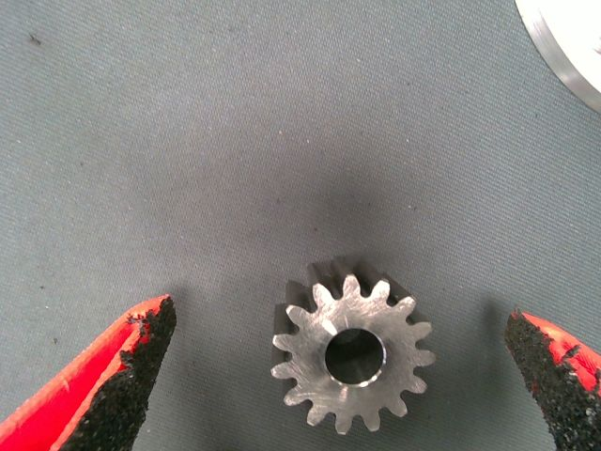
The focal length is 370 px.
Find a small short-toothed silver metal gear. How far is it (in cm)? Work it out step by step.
Pixel: (363, 318)
Edge pixels: (286, 333), (413, 371)
Apparent size = √((413 − 286)² + (371 − 333)²) = 133 px
True size ≈ 3.4 cm
Depth = focal length × true size ÷ apparent size = 370 × 3.4 ÷ 133 = 9.5 cm
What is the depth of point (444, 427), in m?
0.125
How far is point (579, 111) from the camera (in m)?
0.116
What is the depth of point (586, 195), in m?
0.119
